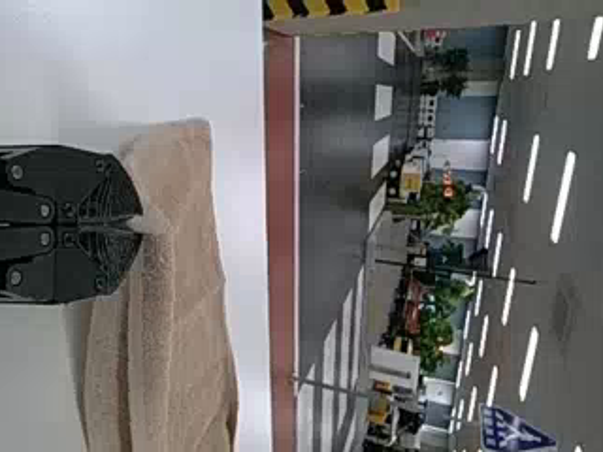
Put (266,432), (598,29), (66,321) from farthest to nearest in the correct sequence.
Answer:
1. (598,29)
2. (266,432)
3. (66,321)

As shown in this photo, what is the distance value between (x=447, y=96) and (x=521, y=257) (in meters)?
7.519

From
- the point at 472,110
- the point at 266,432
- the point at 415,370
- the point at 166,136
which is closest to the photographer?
the point at 166,136

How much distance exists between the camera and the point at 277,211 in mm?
2970

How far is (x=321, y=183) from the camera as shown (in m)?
4.011

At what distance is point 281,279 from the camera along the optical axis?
10.524ft

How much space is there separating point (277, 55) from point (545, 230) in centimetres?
569.9

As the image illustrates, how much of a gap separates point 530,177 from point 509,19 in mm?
6458

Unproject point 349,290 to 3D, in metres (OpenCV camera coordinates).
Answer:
(0.675, 0.926, 5.889)

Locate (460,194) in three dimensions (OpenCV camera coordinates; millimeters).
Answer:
(3545, -700, 9338)

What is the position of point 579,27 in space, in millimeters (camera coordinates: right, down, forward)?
(3957, -2845, 6006)

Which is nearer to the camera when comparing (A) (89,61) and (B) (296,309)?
(A) (89,61)

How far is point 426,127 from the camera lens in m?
14.032

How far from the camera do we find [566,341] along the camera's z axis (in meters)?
5.115

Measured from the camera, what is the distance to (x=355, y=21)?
7.500ft

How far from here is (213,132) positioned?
486mm

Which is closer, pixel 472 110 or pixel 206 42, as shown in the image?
pixel 206 42

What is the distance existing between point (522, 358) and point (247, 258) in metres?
7.686

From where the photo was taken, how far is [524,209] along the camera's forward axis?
321.37 inches

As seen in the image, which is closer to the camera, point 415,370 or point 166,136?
point 166,136

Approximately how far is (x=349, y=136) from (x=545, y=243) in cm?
379.4

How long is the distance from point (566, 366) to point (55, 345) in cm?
596.8

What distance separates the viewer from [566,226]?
5665mm
